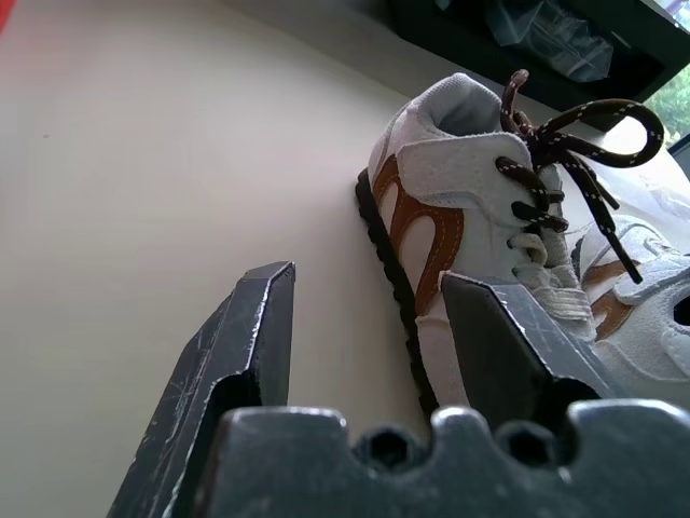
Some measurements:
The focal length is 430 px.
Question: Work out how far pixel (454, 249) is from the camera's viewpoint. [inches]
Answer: 6.4 in.

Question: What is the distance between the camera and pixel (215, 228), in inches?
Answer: 6.8 in.

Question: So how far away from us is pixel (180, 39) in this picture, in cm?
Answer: 23.8 cm.

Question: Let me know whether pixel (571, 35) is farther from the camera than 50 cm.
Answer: No.

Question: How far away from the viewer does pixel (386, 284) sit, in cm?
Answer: 19.9 cm.

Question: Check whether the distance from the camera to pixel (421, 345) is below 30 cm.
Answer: Yes.

